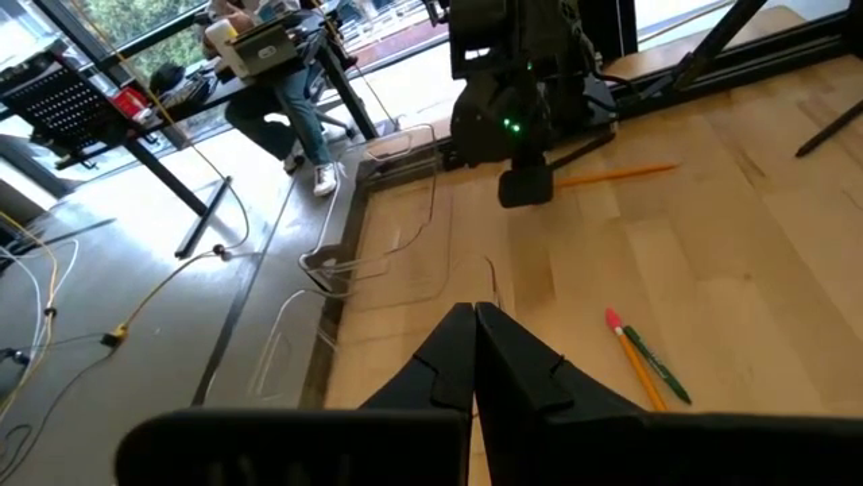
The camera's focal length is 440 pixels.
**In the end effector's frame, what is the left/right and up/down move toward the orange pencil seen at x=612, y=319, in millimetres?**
170 mm to the right, 165 mm down

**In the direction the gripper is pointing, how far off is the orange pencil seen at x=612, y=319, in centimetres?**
Approx. 29.8 cm

